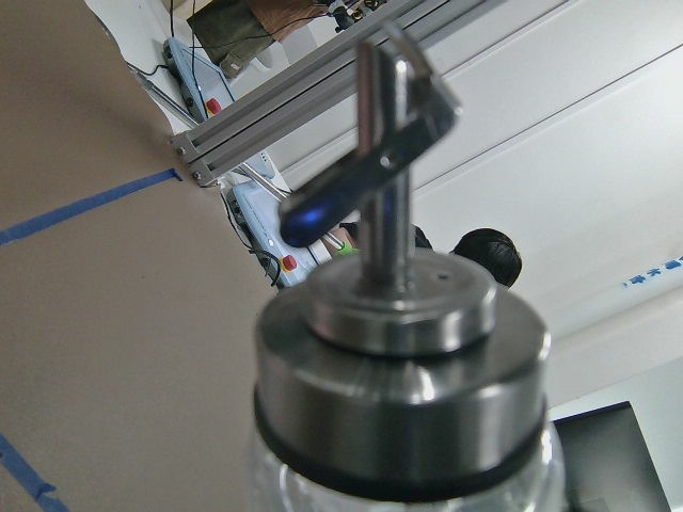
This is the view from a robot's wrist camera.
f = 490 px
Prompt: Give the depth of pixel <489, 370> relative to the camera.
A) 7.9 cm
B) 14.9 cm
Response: B

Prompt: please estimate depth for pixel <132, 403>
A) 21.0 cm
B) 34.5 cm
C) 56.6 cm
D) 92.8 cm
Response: B

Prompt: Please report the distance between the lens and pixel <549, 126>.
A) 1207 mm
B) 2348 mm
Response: B

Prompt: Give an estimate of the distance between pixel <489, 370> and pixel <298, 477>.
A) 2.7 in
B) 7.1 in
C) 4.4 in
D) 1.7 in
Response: A

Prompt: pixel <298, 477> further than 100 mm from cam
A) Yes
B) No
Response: A

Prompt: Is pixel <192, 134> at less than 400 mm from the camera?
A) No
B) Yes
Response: A

